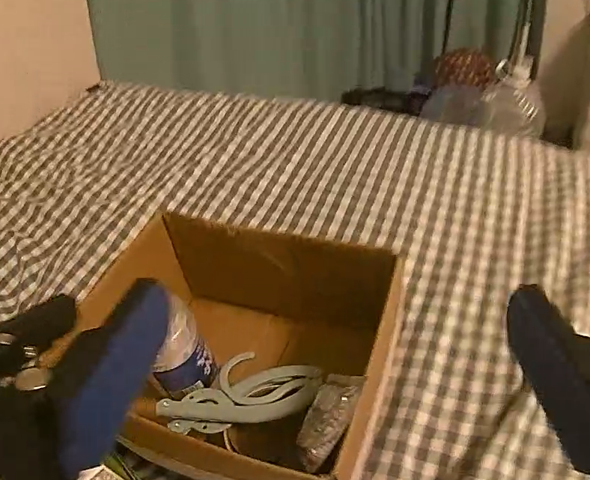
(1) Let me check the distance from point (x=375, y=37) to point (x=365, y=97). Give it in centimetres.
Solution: ~32.4 centimetres
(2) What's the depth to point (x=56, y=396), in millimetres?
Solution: ~80 millimetres
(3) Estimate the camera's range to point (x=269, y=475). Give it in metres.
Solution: ~0.237 metres
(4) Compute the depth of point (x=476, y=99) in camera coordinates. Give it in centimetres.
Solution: ~168.6 centimetres
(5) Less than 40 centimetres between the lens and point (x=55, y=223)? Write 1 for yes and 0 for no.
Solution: 0
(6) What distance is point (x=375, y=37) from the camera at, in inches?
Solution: ~85.7 inches
